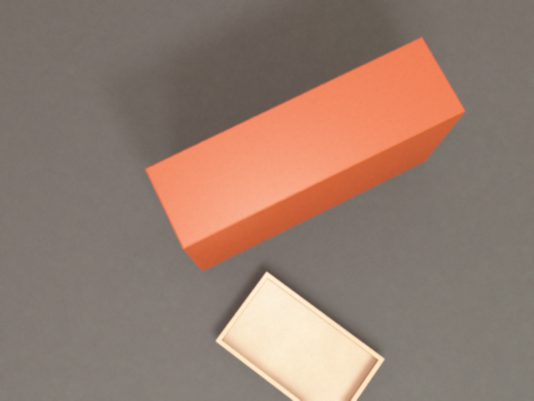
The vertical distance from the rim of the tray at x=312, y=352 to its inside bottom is 1.2 cm.
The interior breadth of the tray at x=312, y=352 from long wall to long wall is 6.1 cm.
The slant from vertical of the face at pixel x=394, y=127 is 90 deg.
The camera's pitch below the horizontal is 78 deg.
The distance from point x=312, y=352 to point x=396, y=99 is 21.4 cm.
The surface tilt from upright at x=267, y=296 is 90 deg.
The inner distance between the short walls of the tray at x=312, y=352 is 10.8 cm.
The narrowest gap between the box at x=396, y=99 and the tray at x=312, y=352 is 2.5 cm.
